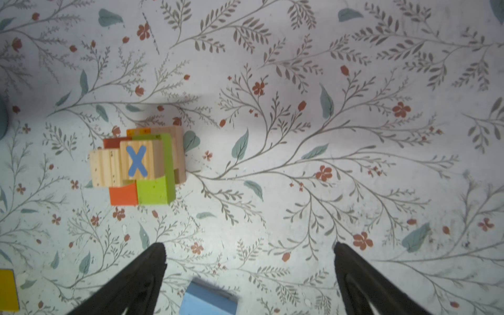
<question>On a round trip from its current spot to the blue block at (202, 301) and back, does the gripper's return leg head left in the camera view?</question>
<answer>No.</answer>
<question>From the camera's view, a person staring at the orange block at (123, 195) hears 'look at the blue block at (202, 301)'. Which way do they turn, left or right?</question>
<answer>Right.</answer>
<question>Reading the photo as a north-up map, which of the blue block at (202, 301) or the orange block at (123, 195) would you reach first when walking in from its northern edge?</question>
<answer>The orange block.</answer>
